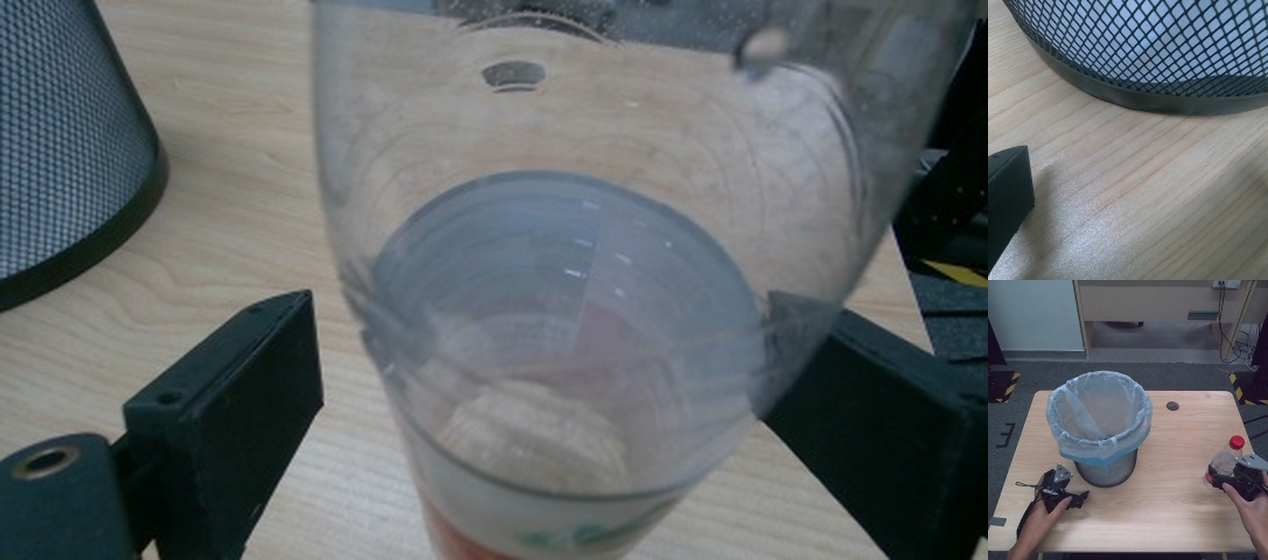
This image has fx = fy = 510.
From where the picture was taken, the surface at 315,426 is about 203 mm away.
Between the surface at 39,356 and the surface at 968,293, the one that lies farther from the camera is the surface at 968,293.
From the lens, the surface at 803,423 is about 85 mm away.
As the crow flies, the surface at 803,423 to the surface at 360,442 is 160 mm.
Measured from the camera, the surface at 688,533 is 177 mm away.
